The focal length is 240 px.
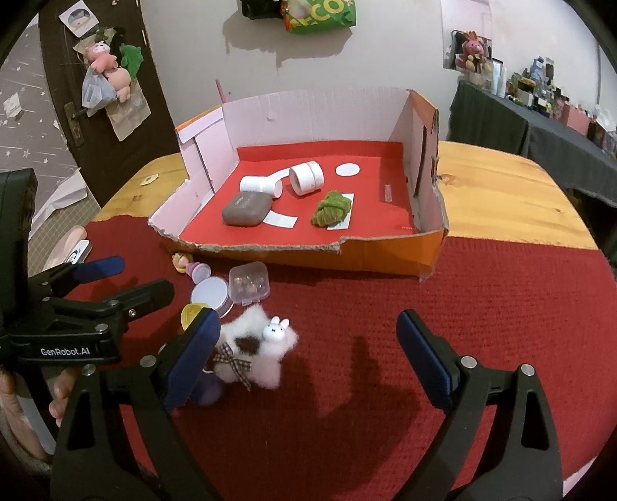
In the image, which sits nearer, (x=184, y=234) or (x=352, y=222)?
(x=352, y=222)

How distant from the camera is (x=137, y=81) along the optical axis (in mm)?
923

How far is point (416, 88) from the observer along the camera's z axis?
950 mm

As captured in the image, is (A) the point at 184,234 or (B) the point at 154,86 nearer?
(A) the point at 184,234

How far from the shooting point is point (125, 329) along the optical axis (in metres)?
0.095

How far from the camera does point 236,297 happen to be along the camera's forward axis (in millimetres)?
185

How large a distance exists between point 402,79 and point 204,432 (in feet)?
4.615

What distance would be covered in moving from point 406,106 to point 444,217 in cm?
19.3

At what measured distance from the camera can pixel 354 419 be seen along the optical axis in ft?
0.388

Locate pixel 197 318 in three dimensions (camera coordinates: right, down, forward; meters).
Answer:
(-0.049, 0.033, 0.096)

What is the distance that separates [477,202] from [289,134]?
27.8 cm

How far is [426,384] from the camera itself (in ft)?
0.233

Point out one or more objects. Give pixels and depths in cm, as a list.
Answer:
- red cloth (386, 308): 16.9 cm
- fluffy white bunny toy (257, 353): 14.6 cm

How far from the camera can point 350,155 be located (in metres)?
0.324

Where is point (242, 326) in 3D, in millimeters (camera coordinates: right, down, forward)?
(-47, 59, 164)

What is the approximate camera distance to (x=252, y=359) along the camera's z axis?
0.142 m

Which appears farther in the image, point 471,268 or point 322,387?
point 471,268

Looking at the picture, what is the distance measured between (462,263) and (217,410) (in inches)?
9.19
